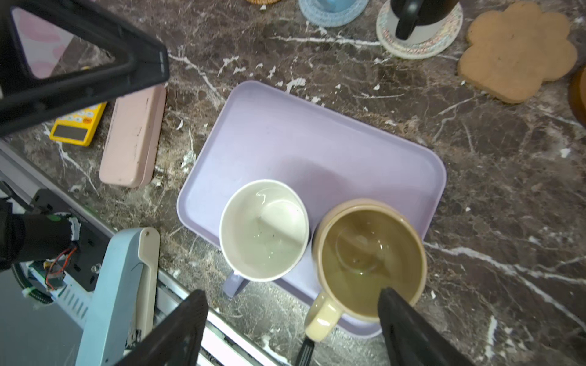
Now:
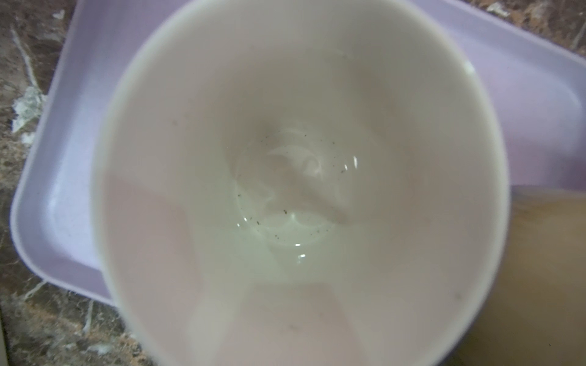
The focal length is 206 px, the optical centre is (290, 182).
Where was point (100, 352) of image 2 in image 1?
[192, 265]
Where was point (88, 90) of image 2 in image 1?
[210, 153]
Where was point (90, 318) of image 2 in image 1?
[192, 248]
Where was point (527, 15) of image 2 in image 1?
[406, 125]
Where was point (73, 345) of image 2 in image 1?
[183, 260]
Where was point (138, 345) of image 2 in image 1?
[209, 265]
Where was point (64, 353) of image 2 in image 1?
[179, 263]
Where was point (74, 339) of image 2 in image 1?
[184, 257]
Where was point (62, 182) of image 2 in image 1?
[194, 188]
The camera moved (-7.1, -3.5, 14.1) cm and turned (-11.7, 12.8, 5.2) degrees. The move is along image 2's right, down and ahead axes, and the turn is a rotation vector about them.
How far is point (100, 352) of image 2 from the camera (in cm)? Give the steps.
Match in image 1: (192, 265)
Lens distortion: small, but non-square pixels can throw off triangulation
Estimated depth ≈ 13.3 cm
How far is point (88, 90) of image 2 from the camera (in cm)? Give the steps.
Match in image 1: (210, 153)
Lens distortion: small
With the camera's turn undone = (210, 153) rotated by (11.7, -12.8, -5.2) degrees = (140, 112)
Parallax in x = 140 - 88 = 52 px
Pixels from centre = 140 - 290 = -150 px
Depth = (focal length × move right - pixels from centre × move ahead) / parallax = (206 × (-7.1) - (-150) × 14.1) / 52 = (-1462.6 - (-2115)) / 52 = 652.4 / 52 = 12.5 cm
